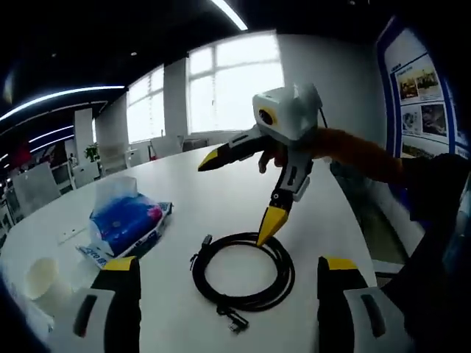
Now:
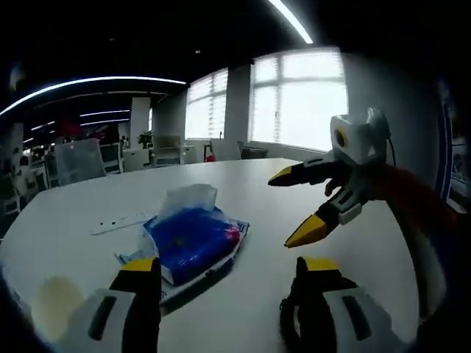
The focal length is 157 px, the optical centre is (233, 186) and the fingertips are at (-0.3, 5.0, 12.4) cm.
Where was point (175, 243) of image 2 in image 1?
[112, 225]
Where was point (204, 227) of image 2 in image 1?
[132, 210]
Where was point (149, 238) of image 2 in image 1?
[93, 225]
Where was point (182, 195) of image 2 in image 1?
[109, 188]
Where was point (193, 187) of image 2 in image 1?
[118, 180]
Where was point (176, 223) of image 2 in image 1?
[111, 211]
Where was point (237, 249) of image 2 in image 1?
[160, 224]
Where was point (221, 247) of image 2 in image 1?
[146, 223]
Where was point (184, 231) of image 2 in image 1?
[117, 215]
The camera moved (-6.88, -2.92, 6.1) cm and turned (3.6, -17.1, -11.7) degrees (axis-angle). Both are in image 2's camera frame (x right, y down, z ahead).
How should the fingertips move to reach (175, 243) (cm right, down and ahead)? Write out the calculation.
Same point in image 1: (112, 225)
Lens distortion: too large to triangulate
Depth ≈ 17.5 cm
Right of the camera ≈ -7.1 cm
Down from the camera ≈ 7.0 cm
Offset = (right, down, depth) - fingertips = (-7.1, 7.0, 17.5) - (-0.3, 5.0, 12.4) = (-6.8, 2.0, 5.1) cm
Would the fingertips close on that exact spot? no
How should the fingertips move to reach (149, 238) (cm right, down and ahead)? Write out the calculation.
Same point in image 1: (93, 225)
Lens distortion: too large to triangulate
Depth ≈ 16.1 cm
Right of the camera ≈ -10.0 cm
Down from the camera ≈ 6.2 cm
Offset = (right, down, depth) - fingertips = (-10.0, 6.2, 16.1) - (-0.3, 5.0, 12.4) = (-9.7, 1.2, 3.7) cm
Would the fingertips close on that exact spot? no
